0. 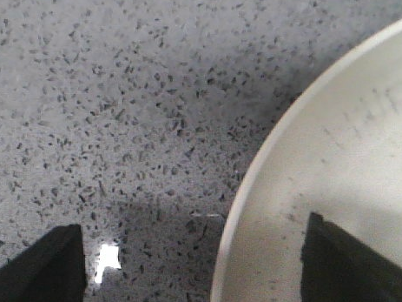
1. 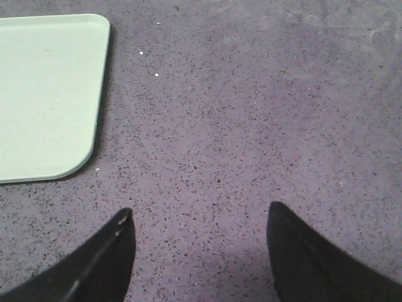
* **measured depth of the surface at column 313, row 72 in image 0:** 152 mm
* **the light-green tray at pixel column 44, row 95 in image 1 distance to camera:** 358 mm
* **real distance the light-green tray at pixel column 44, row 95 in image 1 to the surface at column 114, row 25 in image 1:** 152 mm
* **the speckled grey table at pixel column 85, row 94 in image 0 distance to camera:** 160 mm
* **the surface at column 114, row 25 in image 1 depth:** 444 mm
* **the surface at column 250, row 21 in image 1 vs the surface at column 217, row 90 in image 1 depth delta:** 83 mm
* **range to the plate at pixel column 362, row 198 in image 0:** 144 mm
